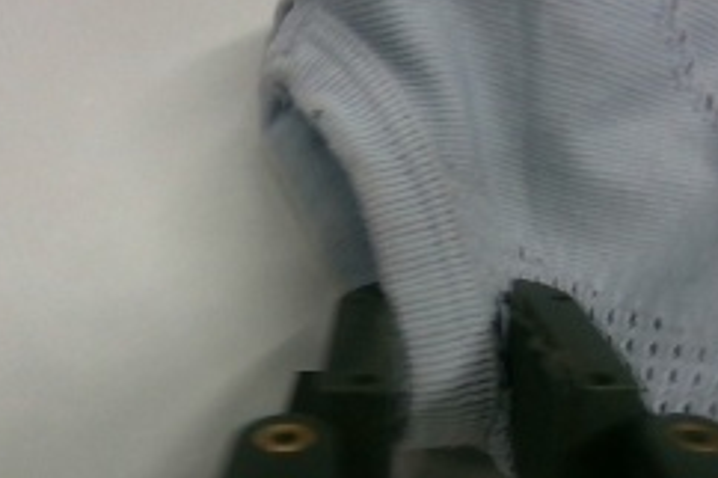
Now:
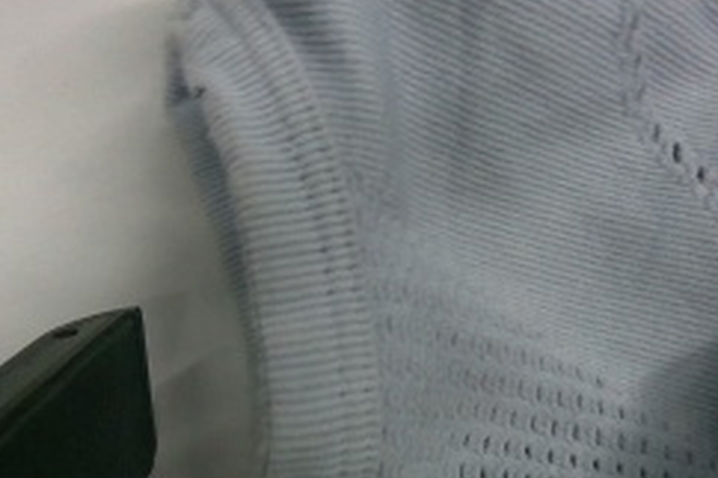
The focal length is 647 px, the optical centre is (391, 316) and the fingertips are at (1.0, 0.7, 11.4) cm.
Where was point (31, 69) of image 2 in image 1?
[148, 109]
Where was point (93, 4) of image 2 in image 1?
[193, 48]
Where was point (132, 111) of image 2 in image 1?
[233, 136]
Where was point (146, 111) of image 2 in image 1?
[245, 135]
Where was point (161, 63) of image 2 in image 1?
[255, 93]
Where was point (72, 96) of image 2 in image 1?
[183, 128]
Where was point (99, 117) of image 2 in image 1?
[206, 143]
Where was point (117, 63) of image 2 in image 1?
[216, 97]
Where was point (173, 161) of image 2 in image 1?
[272, 176]
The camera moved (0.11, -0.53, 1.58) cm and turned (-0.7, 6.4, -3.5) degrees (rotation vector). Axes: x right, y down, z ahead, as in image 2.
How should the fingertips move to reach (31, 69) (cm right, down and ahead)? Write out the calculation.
Same point in image 1: (148, 109)
Lens distortion: small
Without the rotation = (148, 109) rotated by (0.7, -6.4, 3.5) degrees = (75, 72)
Disparity in x = 75 - 31 = 44 px
Pixels from centre = 75 - 391 = -316 px
Depth = (focal length × move right - pixels from centre × move ahead) / disparity = (647 × 0.11 - (-316) × 1.58) / 44 = (71.17 - (-499.28)) / 44 = 570.45 / 44 = 13.0 cm
Right of the camera = (x - centre x) × depth / focal length = (31 - 391) × 13.0 / 647 = -7.2 cm
Down from the camera = (y - centre y) × depth / focal length = (69 - 316) × 13.0 / 647 = -5.0 cm
Offset = (right, down, depth) - fingertips = (-7.2, -5.0, 13.0) - (1.0, 0.7, 11.4) = (-8.2, -5.7, 1.6) cm
Between the fingers? no
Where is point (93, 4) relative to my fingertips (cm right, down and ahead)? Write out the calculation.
Same point in image 1: (193, 48)
Lens distortion: small
Without the rotation = (193, 48) rotated by (0.7, -6.4, 3.5) degrees = (128, 13)
Disparity in x = 128 - 93 = 35 px
Pixels from centre = 128 - 391 = -263 px
Depth = (focal length × move right - pixels from centre × move ahead) / disparity = (647 × 0.11 - (-263) × 1.58) / 35 = (71.17 - (-415.54)) / 35 = 486.71 / 35 = 13.9 cm
Right of the camera = (x - centre x) × depth / focal length = (93 - 391) × 13.9 / 647 = -6.4 cm
Down from the camera = (y - centre y) × depth / focal length = (4 - 316) × 13.9 / 647 = -6.7 cm
Offset = (right, down, depth) - fingertips = (-6.4, -6.7, 13.9) - (1.0, 0.7, 11.4) = (-7.4, -7.4, 2.5) cm
Between the fingers? no
